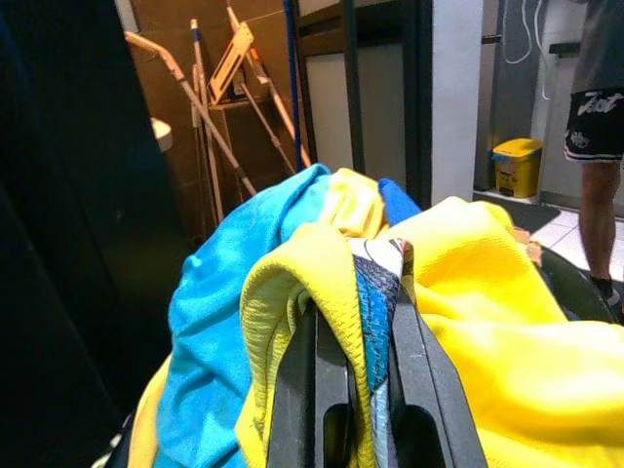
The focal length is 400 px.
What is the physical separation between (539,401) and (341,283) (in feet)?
0.218

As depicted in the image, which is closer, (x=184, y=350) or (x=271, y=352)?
(x=271, y=352)

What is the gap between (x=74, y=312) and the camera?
35.3 centimetres

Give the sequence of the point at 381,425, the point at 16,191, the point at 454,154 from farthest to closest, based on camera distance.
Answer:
the point at 454,154 → the point at 16,191 → the point at 381,425

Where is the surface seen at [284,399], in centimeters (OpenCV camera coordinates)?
(-0.5, 3.1, 7.0)

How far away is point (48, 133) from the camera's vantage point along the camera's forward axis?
0.308 meters

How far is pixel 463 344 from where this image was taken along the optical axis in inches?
4.17

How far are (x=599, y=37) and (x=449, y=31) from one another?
33.2cm

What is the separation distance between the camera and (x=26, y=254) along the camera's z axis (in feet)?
1.049

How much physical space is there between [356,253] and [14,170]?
1.050 ft

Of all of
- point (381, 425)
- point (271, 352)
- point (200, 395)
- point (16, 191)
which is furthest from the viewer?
point (16, 191)

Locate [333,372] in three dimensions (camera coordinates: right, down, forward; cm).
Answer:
(0.4, 2.6, 7.1)

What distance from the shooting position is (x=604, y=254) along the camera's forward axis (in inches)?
40.18

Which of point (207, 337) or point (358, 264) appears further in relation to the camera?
point (207, 337)

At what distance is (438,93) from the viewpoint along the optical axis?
89.6 centimetres

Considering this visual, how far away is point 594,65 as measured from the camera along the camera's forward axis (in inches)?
35.20

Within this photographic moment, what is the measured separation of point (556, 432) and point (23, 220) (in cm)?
36.7

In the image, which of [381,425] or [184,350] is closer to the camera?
[381,425]

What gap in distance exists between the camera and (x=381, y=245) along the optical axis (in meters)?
0.098

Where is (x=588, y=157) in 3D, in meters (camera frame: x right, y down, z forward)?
(0.661, -0.168, 0.938)

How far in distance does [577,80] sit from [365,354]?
1.117 meters

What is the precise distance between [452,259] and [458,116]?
908 millimetres

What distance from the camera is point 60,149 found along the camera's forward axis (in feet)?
1.038
